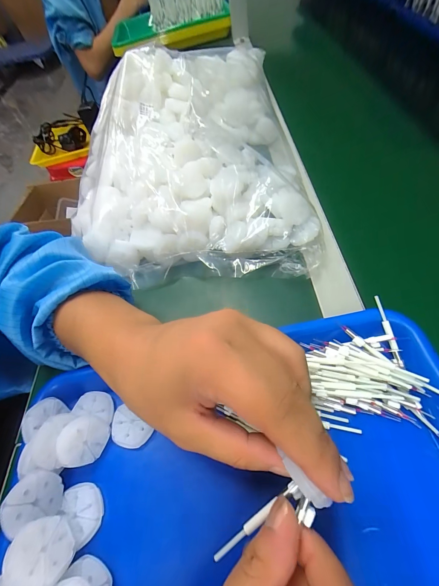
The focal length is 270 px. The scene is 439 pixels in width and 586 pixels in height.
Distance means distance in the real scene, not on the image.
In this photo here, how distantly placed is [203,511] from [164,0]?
96.1 centimetres

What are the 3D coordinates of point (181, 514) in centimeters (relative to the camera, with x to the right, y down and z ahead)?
(-2.9, 16.9, 20.3)

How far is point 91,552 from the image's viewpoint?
18.7cm

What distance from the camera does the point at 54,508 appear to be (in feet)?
0.649

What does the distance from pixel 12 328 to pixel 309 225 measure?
0.298m

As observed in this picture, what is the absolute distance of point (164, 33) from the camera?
2.143 feet

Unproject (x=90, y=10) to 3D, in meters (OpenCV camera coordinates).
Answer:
(-0.330, -0.720, 0.678)

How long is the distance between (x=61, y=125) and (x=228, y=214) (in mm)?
919

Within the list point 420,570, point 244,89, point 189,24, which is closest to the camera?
point 420,570

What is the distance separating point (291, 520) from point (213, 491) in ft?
0.332

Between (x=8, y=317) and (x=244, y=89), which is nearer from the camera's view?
(x=8, y=317)

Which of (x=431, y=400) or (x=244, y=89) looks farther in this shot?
(x=244, y=89)

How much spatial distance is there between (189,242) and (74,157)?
0.805 metres

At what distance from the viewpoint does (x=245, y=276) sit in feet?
0.976

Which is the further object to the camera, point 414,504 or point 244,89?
point 244,89

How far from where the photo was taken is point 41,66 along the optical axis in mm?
1972

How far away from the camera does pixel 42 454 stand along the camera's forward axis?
200 mm

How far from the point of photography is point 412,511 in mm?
183

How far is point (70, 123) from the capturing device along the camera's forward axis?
86.4 cm

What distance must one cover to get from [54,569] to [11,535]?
3.6 cm

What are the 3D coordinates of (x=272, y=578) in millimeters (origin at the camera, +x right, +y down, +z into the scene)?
(23, 126, 117)

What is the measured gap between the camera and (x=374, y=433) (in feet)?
0.658

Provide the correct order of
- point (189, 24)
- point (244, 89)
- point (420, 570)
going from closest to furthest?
1. point (420, 570)
2. point (244, 89)
3. point (189, 24)
